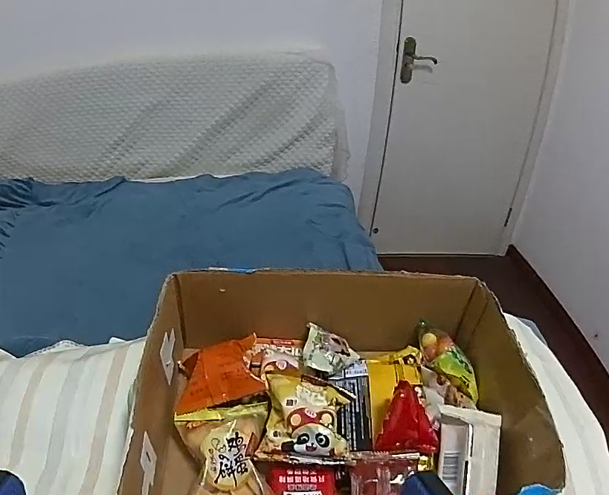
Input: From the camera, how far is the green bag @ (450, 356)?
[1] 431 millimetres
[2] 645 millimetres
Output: [1]
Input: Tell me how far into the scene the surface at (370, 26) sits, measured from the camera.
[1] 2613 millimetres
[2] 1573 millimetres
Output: [2]
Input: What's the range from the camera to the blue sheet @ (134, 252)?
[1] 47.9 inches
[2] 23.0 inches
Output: [1]
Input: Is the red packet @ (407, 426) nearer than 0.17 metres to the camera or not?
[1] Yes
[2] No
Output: [2]
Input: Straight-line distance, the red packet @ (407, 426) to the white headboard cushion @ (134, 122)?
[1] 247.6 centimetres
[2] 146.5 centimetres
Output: [2]
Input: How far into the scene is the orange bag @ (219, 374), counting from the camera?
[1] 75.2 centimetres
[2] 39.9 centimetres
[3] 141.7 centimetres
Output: [2]
